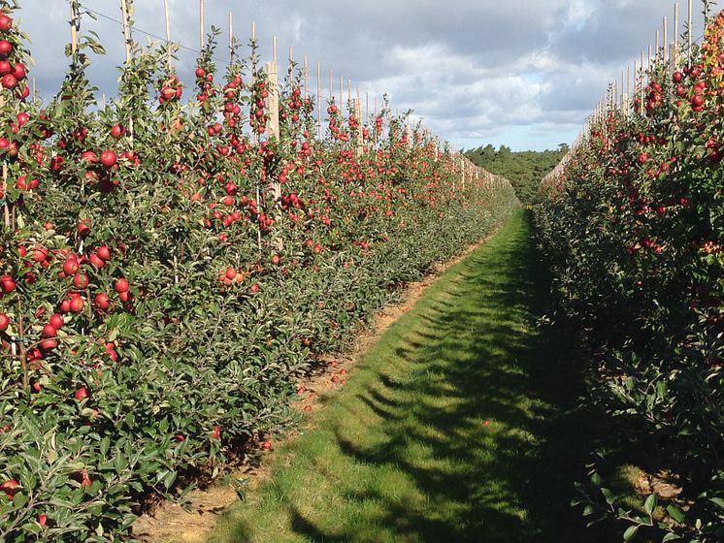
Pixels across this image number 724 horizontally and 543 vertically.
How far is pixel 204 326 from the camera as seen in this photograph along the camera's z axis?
13.2 ft

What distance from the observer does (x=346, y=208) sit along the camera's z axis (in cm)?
888

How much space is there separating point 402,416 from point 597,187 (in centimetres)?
537

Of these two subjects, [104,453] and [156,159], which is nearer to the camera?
[104,453]

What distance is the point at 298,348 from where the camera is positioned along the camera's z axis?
5.55 m

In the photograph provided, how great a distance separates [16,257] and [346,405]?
401 cm

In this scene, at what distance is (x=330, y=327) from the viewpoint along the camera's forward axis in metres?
7.31

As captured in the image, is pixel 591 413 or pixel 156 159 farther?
pixel 591 413

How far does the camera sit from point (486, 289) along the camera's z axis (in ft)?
41.5

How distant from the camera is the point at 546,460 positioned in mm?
4910

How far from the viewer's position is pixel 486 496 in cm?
444

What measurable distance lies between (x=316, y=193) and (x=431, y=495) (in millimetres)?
4245

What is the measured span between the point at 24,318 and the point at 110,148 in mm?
1066

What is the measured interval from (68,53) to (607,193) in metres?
7.05

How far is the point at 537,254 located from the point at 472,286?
17.8ft

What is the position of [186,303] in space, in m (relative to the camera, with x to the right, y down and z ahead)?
(-1.19, 0.21, 4.02)

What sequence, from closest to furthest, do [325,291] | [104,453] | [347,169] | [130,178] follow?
[104,453] < [130,178] < [325,291] < [347,169]

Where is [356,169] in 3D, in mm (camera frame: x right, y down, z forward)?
(-87, -1665, 9609)

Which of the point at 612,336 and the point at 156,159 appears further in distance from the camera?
the point at 612,336

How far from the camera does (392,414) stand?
616 cm

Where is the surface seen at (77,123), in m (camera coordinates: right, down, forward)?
(-1.57, -0.82, 3.26)

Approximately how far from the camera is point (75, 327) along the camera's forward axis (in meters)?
3.45

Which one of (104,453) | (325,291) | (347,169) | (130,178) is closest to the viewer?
(104,453)
